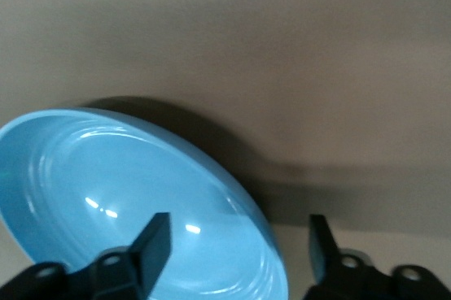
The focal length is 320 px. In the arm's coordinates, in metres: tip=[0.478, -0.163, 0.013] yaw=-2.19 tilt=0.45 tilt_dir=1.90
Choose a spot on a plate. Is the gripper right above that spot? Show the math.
Plate: pixel (139, 210)
Going straight down, the gripper lands at: (252, 202)
Error right in the picture ≈ -0.075 m
Error up in the picture ≈ -0.022 m
Picture right, in the arm's axes = (cos(yaw), sin(yaw)) = (cos(-2.19), sin(-2.19)) = (-0.580, -0.814)
Picture up, in the arm's axes = (-sin(yaw), cos(yaw)) = (0.814, -0.580)
Move = error right * picture right + error up * picture up = -0.075 * (-0.580, -0.814) + (-0.022) * (0.814, -0.580) = (0.026, 0.074) m
Goal = tip + move = (0.478, -0.163) + (0.026, 0.074) = (0.504, -0.089) m
Length of the move = sqrt(0.026^2 + 0.074^2) = 0.078 m
Lined up (within 0.02 m)? 0.078 >= 0.02, so no
